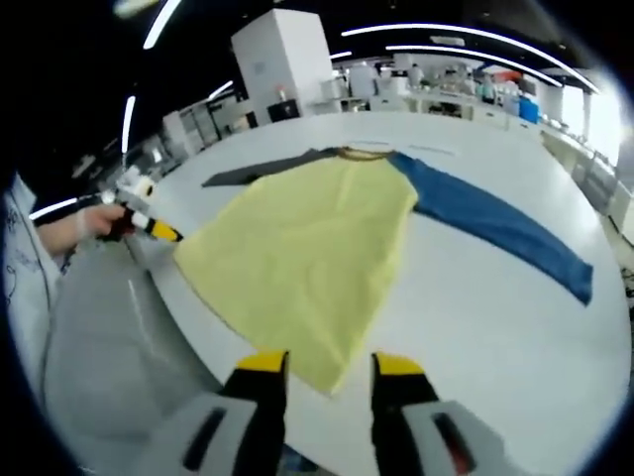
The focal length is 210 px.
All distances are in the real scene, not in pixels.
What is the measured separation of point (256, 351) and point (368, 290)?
0.12 metres

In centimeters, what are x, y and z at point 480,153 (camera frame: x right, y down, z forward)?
(39.2, -25.7, 37.5)

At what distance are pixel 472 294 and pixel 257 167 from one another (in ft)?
1.88

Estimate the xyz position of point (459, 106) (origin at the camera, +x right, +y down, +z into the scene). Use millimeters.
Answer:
(2883, -3214, 2974)

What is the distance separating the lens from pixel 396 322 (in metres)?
0.16

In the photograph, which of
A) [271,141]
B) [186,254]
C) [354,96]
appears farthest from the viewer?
[354,96]

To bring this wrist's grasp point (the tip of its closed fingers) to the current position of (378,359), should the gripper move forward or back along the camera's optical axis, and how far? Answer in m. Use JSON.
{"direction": "back", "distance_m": 0.035}

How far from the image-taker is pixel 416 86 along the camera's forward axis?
5.633ft

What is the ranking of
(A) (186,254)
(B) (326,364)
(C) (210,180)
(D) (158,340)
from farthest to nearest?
(C) (210,180)
(A) (186,254)
(D) (158,340)
(B) (326,364)

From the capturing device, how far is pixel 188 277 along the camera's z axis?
26.6 centimetres

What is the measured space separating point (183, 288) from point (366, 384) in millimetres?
275

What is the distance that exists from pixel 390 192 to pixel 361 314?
0.628ft

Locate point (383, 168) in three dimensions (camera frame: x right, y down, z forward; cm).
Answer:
(10.7, -16.2, 35.7)

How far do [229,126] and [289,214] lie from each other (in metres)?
6.33

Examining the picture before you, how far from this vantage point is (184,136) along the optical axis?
14.004ft

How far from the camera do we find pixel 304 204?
0.31 meters

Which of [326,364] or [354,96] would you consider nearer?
[326,364]

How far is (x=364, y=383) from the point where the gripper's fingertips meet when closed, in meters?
0.05

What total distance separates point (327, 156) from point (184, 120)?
6.57 metres

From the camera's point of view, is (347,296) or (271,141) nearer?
(347,296)

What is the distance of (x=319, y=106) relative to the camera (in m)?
2.48

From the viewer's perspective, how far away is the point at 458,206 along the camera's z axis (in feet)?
0.81

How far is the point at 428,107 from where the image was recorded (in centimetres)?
338.4

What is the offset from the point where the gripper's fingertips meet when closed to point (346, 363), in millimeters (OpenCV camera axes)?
(4, 32, 22)

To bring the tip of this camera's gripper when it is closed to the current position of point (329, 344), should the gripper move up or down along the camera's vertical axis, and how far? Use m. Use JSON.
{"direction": "down", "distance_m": 0.020}

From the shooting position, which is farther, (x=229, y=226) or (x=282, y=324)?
(x=229, y=226)

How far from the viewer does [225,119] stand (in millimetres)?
4574
